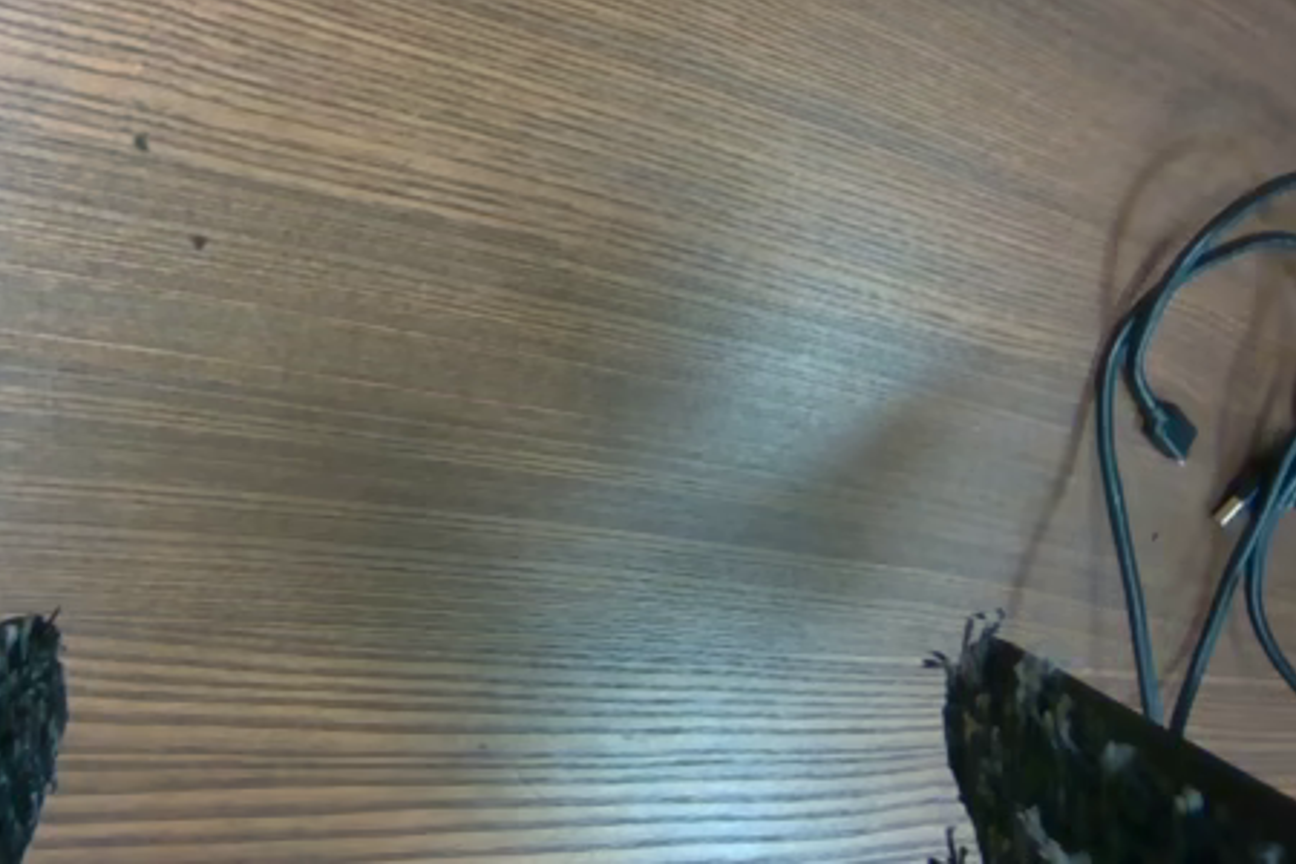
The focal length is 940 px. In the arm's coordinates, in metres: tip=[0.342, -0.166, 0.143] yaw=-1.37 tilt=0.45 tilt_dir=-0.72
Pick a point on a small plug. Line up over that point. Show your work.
Small plug: at (1167, 427)
Spot straight below the gripper: (297, 370)
Offset right in the picture ≈ 0.328 m
Offset up in the picture ≈ -0.043 m
Picture right, in the arm's axes = (cos(yaw), sin(yaw)) = (cos(-1.37), sin(-1.37)) = (0.199, -0.980)
Picture up, in the arm's axes = (-sin(yaw), cos(yaw)) = (0.980, 0.199)
Move = offset right × picture right + offset up × picture up = 0.328 × (0.199, -0.980) + (-0.043) × (0.980, 0.199) = (0.023, -0.330) m
Target = tip + move = (0.342, -0.166) + (0.023, -0.330) = (0.365, -0.496) m
Distance to move = √(0.023² + (-0.330)²) = 0.331 m
Lined up already (within 0.02 m)? 0.331 ≥ 0.02, so no
